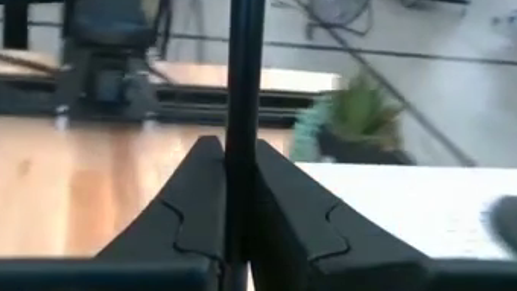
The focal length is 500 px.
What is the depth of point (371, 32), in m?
3.64
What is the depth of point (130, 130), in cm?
60.8
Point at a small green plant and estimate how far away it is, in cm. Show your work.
Position in the image: (362, 116)
Opposite edges: (330, 105), (398, 114)
Size in pixels = √((398 - 330)² + (114 - 105)²) = 69 px
True size ≈ 7.4 cm
Depth = focal length × true size / size in pixels = 500 × 7.4 / 69 = 53.6 cm
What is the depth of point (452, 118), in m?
2.62
